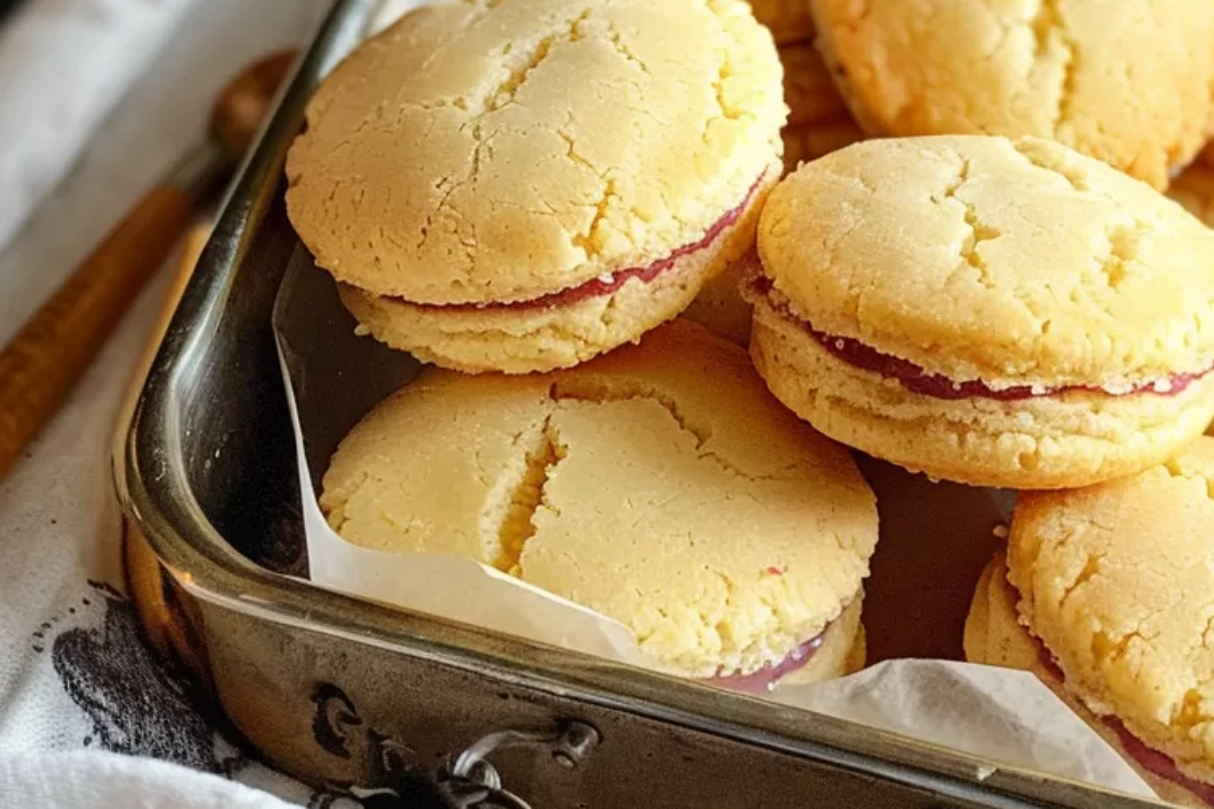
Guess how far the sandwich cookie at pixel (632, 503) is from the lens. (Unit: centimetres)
The depth is 32 centimetres.

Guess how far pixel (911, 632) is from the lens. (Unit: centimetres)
The depth is 33 centimetres.

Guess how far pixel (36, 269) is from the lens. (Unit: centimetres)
The depth is 38 centimetres.

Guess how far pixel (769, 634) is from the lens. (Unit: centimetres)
The depth is 31 centimetres.

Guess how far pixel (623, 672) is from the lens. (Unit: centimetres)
The depth is 30 centimetres.

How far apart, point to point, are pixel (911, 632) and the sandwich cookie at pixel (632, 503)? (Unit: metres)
roughly 0.04 metres

